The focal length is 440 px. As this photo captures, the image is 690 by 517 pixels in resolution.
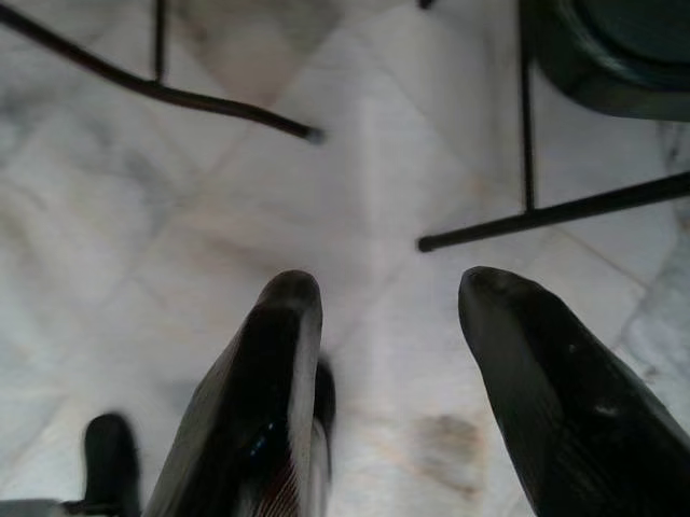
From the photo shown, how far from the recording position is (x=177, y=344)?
2.088 feet

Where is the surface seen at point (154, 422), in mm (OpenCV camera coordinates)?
(-271, 245, 621)

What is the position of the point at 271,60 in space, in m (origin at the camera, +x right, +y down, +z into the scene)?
(-0.127, -0.338, 0.760)

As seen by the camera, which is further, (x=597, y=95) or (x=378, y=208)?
(x=378, y=208)

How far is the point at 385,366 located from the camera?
0.627 m

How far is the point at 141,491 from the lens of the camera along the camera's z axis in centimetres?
60.7

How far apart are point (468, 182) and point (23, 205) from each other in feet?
2.310

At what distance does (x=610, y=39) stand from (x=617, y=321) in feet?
1.732

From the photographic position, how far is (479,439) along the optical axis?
610 mm

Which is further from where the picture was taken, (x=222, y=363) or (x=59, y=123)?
(x=59, y=123)

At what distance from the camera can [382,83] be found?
72.6 centimetres

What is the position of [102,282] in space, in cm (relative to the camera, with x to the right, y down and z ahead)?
(-36.3, 4.5, 65.3)

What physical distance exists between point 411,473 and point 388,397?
10.7cm

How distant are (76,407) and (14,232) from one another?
0.953 ft

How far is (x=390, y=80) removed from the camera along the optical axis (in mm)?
729

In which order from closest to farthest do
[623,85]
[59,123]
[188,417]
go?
1. [188,417]
2. [623,85]
3. [59,123]

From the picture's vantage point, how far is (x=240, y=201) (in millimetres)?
668

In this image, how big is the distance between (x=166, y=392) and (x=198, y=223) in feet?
0.830

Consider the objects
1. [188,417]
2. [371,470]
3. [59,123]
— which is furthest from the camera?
[59,123]

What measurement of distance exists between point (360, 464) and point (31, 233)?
2.003ft

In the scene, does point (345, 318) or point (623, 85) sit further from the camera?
point (345, 318)

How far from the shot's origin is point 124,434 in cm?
61.3

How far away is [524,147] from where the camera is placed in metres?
0.514
